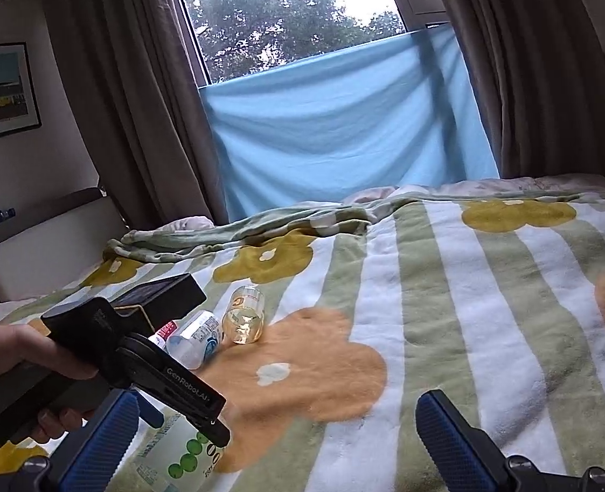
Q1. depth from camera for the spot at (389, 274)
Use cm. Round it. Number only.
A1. 53

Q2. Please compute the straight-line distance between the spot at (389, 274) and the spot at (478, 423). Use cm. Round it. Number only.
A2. 33

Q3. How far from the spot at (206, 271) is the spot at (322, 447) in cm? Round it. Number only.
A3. 60

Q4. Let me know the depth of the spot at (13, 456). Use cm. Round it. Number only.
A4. 26

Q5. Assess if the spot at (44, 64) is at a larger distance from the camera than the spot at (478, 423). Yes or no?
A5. yes

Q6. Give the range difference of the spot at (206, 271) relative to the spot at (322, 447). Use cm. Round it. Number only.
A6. 53

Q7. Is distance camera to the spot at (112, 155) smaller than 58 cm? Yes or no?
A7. no

